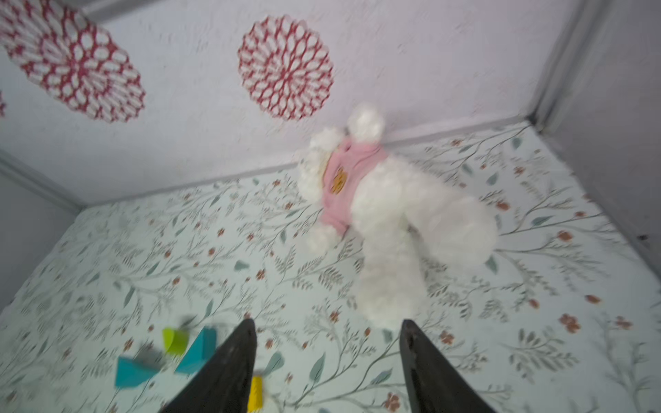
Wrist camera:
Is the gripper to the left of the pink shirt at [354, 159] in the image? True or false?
true

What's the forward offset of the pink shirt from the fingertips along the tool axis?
27.8 cm

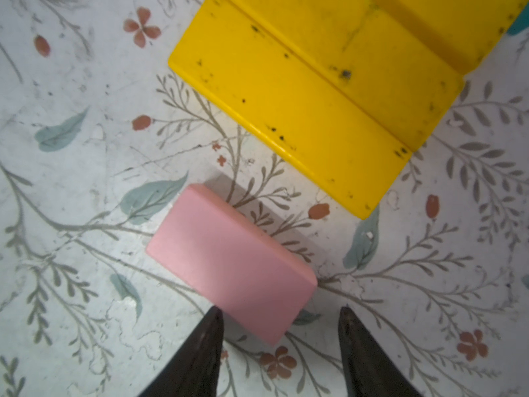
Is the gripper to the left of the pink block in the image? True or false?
false

